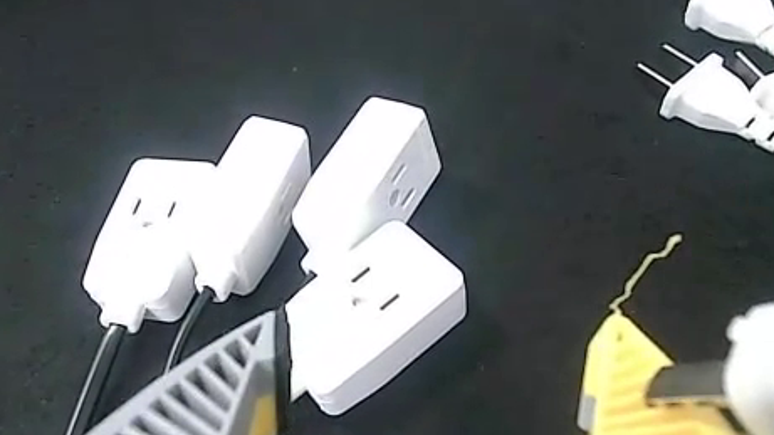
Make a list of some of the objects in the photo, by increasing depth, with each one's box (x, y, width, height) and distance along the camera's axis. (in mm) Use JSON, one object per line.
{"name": "white two-prong plug", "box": [285, 222, 182, 193], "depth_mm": 207}
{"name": "white two-prong plug", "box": [186, 116, 125, 186], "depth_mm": 233}
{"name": "white two-prong plug", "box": [292, 97, 148, 177], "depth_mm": 234}
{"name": "white two-prong plug", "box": [82, 158, 131, 175], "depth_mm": 234}

